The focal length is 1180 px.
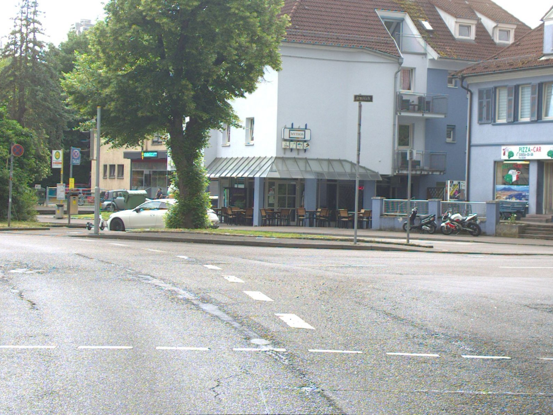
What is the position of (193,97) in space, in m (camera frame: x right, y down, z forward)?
(-2.61, -3.43, 37.17)

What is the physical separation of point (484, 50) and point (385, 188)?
936cm

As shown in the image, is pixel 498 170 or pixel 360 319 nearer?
pixel 360 319

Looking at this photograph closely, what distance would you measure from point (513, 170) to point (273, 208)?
11871 millimetres

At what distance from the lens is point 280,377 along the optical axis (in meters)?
9.44

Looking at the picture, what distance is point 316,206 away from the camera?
2274 inches

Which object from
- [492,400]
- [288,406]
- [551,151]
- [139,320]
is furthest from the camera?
[551,151]

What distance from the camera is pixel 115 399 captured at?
8.35m

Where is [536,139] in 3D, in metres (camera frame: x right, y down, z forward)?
(11.34, -2.92, 51.75)

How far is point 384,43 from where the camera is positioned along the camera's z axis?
58893 mm

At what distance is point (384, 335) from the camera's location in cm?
1248

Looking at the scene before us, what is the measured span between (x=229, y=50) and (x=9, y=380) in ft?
87.1

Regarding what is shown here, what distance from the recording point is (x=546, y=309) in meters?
16.6

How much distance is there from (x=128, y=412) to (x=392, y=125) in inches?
2031

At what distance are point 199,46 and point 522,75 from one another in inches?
819

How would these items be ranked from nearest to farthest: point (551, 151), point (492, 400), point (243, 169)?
point (492, 400), point (551, 151), point (243, 169)

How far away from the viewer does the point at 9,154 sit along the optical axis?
44629 millimetres

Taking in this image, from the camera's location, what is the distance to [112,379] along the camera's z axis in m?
9.17

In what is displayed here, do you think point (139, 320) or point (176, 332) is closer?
point (176, 332)

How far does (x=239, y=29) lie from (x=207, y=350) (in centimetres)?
2591

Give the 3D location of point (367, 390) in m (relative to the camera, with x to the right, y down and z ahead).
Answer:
(0.68, 1.37, 8.95)

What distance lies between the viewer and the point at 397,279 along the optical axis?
68.9 feet
